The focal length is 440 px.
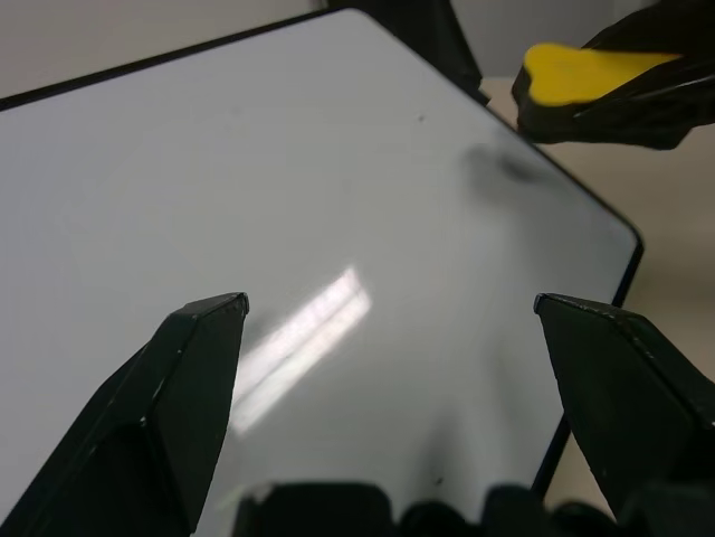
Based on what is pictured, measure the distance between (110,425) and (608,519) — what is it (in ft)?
0.284

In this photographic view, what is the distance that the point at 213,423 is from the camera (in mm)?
80

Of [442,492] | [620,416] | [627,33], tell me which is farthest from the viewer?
[627,33]

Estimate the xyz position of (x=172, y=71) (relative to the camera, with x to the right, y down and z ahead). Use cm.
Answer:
(-8.0, -8.6, 18.7)

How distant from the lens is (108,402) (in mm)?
61

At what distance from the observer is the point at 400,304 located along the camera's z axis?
155mm

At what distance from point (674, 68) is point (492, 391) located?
0.119 metres

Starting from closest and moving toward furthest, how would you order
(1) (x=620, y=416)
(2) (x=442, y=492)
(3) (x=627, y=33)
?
(1) (x=620, y=416) → (2) (x=442, y=492) → (3) (x=627, y=33)

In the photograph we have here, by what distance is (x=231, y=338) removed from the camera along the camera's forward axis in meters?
0.094

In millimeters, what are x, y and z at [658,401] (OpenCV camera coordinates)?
(45, 20, 65)

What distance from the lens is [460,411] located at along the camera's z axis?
5.36 inches

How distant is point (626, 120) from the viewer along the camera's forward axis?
5.99 inches

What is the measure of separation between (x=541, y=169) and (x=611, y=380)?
16.8 cm

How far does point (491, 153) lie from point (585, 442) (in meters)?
0.165

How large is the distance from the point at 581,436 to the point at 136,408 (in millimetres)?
80

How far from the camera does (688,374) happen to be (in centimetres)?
6.5

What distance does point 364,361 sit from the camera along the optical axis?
14.0cm

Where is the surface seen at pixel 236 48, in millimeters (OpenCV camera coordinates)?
(-58, -106, 208)

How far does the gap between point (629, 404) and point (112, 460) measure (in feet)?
0.256

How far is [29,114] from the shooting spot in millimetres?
156

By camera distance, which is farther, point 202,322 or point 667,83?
point 667,83

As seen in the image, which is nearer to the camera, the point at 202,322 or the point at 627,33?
the point at 202,322

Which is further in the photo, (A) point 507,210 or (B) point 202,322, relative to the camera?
(A) point 507,210
